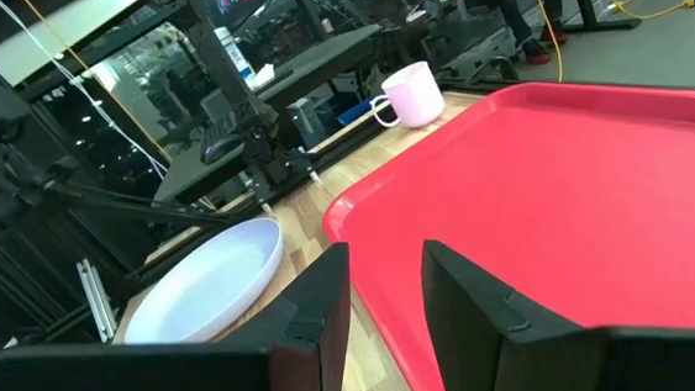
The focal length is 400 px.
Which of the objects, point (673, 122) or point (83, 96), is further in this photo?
point (83, 96)

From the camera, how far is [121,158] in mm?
3742

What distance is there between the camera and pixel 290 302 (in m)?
0.070

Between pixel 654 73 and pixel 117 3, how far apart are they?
402.4cm

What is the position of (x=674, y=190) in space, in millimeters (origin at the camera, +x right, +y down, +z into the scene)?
(255, -4, 311)

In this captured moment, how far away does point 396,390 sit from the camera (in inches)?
11.72

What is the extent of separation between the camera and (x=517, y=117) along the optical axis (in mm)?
540

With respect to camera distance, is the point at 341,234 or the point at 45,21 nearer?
the point at 341,234

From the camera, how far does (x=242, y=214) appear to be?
780mm

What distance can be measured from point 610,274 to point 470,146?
0.290 meters

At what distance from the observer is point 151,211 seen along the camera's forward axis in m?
0.756

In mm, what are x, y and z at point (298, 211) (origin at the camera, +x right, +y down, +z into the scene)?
(-84, 27, 680)

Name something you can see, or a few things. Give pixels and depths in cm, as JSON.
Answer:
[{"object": "tray", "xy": [585, 188], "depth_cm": 36.4}]

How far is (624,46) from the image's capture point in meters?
2.437

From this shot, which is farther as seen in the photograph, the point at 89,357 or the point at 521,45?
the point at 521,45

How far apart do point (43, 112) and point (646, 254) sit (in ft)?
14.258

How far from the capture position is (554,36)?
2.951 m

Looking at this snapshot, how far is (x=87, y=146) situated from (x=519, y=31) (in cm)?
378.4
